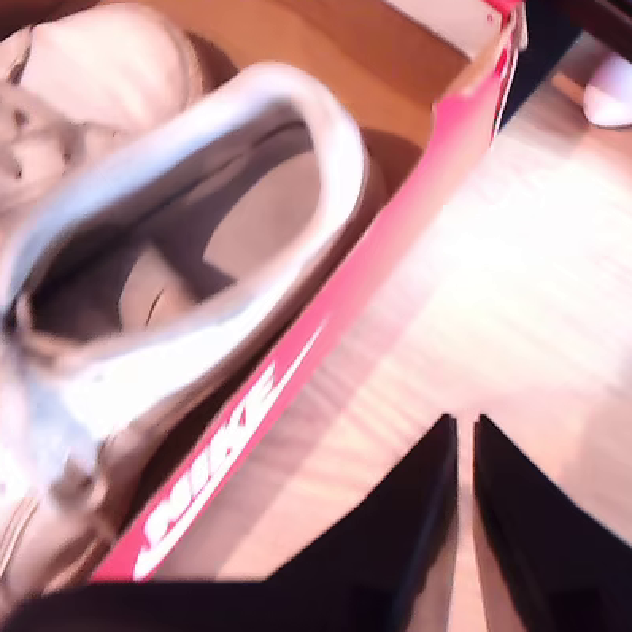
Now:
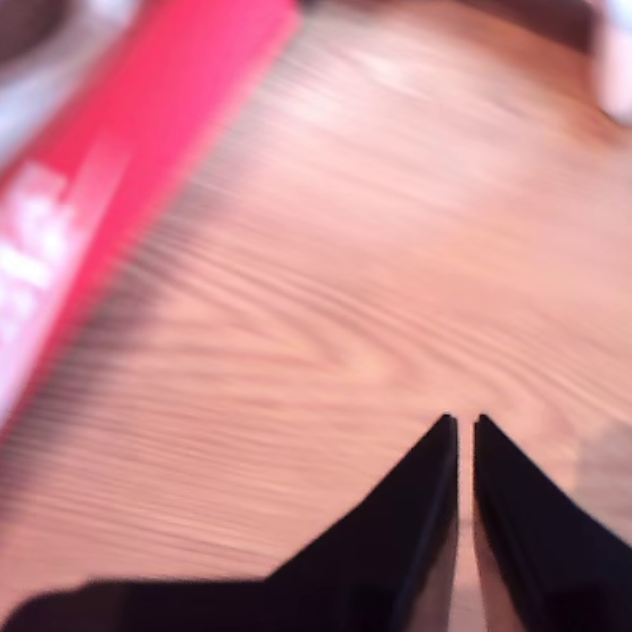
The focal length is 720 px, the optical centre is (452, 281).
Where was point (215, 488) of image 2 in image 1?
hidden
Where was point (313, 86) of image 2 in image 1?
[497, 218]
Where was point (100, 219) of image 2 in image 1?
[297, 376]
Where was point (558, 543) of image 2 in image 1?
on the gripper
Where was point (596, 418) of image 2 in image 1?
out of view
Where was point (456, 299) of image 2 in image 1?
[597, 480]
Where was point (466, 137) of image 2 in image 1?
out of view
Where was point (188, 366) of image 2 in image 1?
[343, 499]
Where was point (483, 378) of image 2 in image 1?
hidden
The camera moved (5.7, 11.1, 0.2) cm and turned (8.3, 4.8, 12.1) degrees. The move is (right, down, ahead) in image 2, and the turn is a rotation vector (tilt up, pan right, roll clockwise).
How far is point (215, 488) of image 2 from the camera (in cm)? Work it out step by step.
Match in image 1: hidden, so can't triangulate
Depth by eye ≈ 26.2 cm
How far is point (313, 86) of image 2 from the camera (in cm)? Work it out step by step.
Match in image 1: (497, 218)
Lens distortion: small
With the camera's turn undone = (497, 218) rotated by (-8.3, -4.8, -12.1) degrees = (434, 320)
Shift in y = 320 - 86 = 234 px
Pixels from centre = 320 - 281 = 39 px
Depth = (focal length * move down - pixels from centre * move ahead) / shift = (720 * 11.1 - 39 * 0.2) / 234 = (7992 - 7.8) / 234 = 7984.2 / 234 = 34.1 cm
